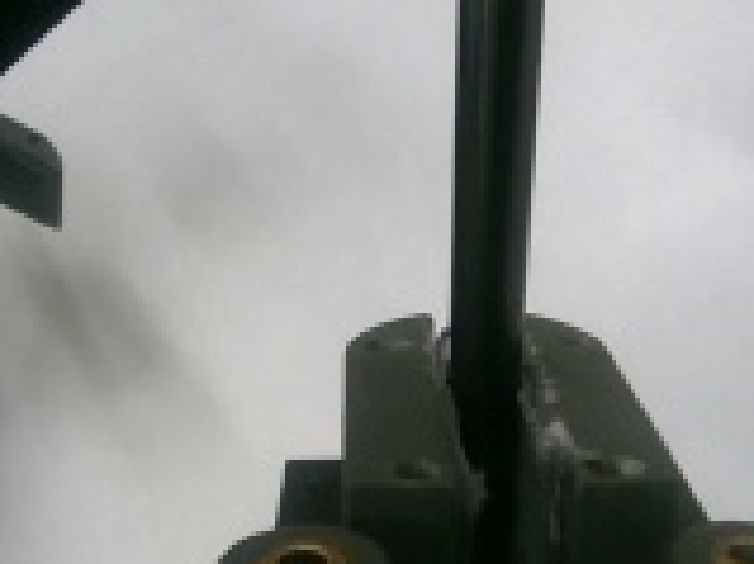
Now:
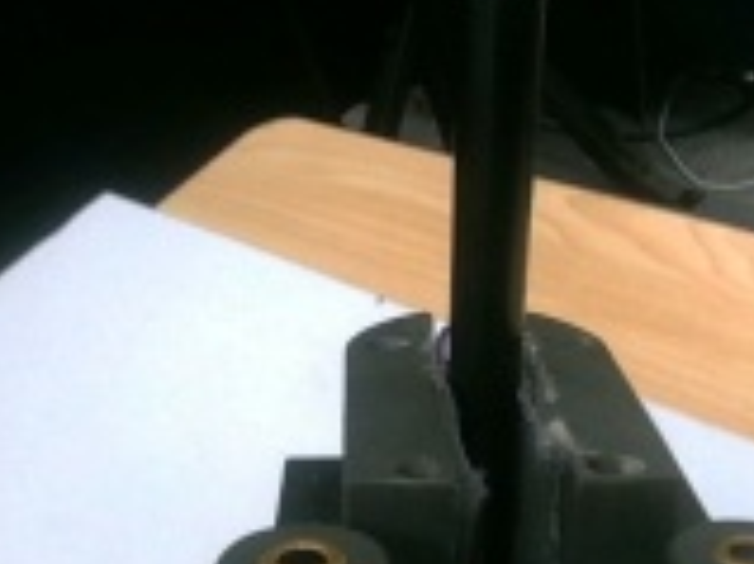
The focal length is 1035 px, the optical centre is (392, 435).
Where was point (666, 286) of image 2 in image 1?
out of view
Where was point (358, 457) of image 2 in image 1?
on the gripper
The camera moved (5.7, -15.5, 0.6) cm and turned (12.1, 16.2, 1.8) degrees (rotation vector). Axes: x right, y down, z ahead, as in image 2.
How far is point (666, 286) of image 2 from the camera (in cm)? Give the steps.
In image 1: out of view, so can't triangulate
Depth by eye ≈ 38.4 cm
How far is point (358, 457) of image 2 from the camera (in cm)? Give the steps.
In image 1: it moves with the camera, so can't triangulate
Depth by eye ≈ 8.5 cm
